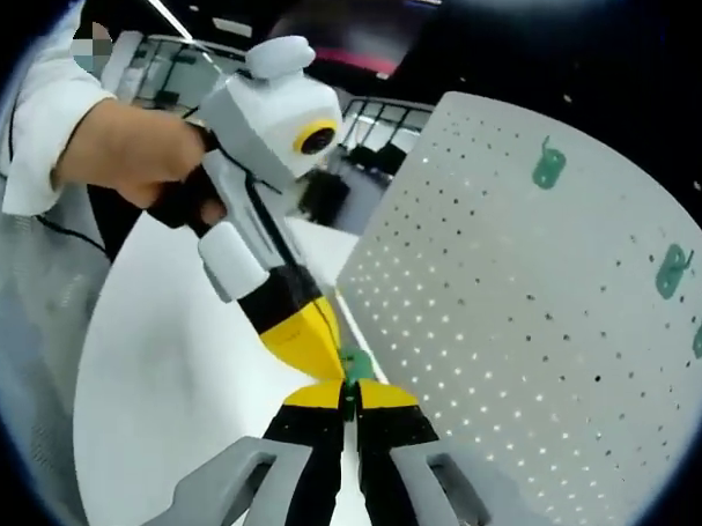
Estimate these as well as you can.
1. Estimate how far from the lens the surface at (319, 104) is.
106 millimetres
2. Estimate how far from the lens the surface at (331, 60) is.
520 millimetres
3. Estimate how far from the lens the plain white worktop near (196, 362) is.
194 millimetres
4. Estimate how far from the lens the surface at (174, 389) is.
158 millimetres
